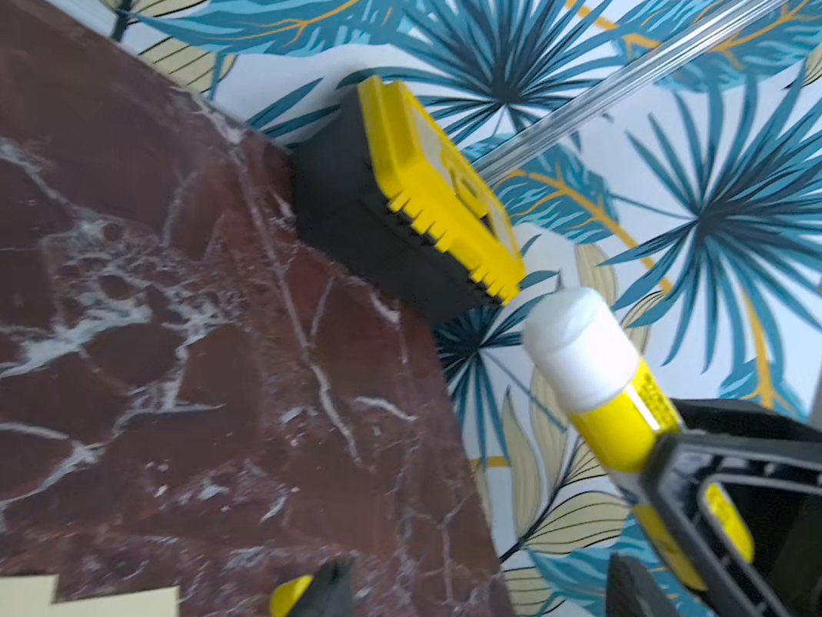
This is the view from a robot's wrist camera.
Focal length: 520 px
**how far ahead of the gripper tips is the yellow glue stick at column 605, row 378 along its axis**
1.6 in from the fingertips.

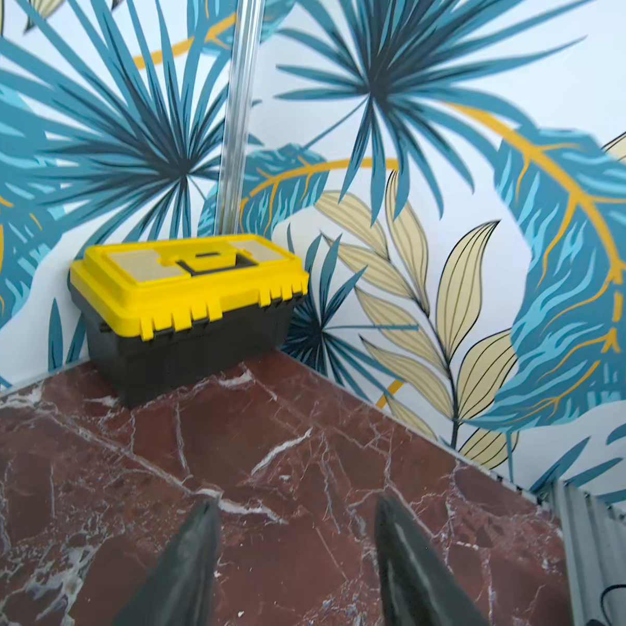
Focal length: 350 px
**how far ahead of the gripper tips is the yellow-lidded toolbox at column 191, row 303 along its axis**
14.5 in from the fingertips.

